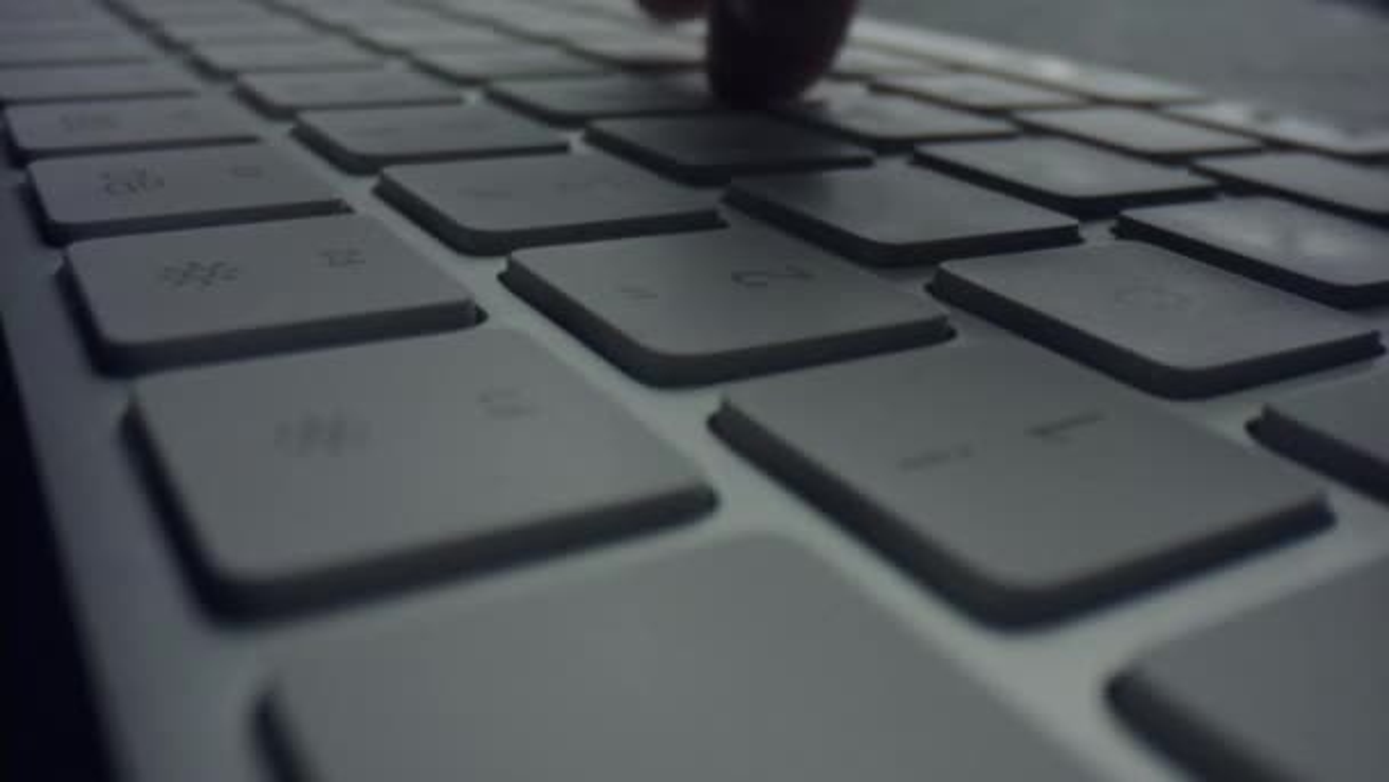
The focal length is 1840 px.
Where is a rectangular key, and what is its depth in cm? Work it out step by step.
Position in the image: (1015, 474)
Endpoints: (718, 419), (1321, 524)
Apparent size = √((1321 - 718)² + (524 - 419)²) = 612 px
Actual size ≈ 1.9 cm
Depth = focal length × actual size / apparent size = 1840 × 1.9 / 612 = 5.7 cm
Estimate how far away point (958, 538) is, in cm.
5.3
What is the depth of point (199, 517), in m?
0.052
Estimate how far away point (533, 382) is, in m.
0.061
